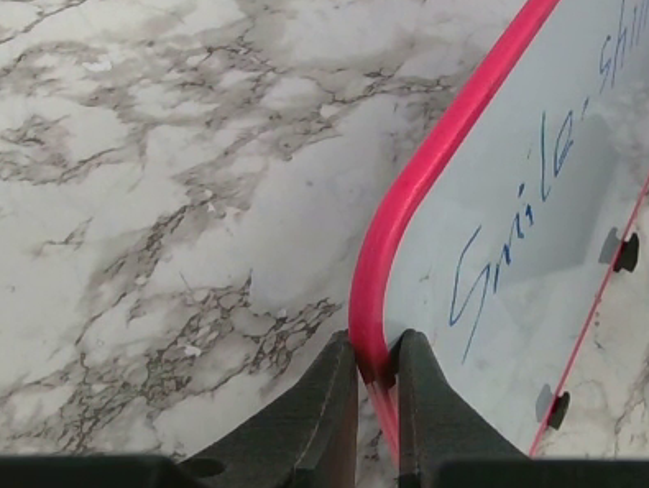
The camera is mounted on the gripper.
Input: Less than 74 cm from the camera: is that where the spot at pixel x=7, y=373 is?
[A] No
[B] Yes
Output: [B]
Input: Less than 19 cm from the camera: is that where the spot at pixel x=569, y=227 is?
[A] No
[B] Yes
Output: [A]
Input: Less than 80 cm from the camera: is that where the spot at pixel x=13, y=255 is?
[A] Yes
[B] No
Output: [A]
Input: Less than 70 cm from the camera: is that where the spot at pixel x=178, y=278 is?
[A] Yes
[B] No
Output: [A]
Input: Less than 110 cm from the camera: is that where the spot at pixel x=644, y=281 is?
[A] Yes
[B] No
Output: [A]
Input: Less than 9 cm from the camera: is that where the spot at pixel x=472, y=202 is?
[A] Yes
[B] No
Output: [B]
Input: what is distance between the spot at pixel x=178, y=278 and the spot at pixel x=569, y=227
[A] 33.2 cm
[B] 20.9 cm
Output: [B]
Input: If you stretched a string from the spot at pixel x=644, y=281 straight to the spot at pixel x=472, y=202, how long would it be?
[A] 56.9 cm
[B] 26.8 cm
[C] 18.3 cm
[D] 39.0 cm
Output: [D]
